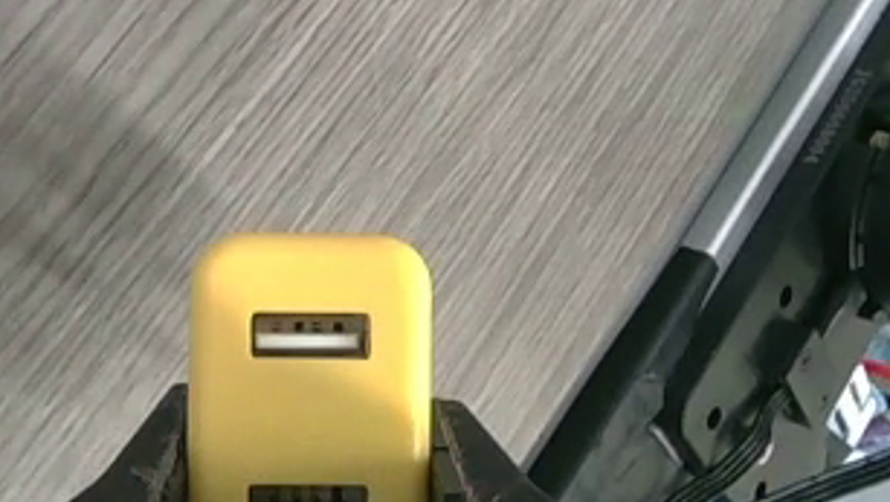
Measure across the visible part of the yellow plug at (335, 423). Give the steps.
Physical size ≈ 2.5 cm
Edges: (189, 423), (430, 423)
Apparent size = 430 − 189 = 241 px
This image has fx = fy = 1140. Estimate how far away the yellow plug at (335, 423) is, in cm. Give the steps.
Depth = focal length × physical size ÷ apparent size = 1140 × 2.5 ÷ 241 = 11.8 cm
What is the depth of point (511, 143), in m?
0.239
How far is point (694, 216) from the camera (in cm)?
29.0
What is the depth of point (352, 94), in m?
0.209
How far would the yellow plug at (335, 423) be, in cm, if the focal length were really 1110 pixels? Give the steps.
Depth = focal length × physical size ÷ apparent size = 1110 × 2.5 ÷ 241 = 11.5 cm
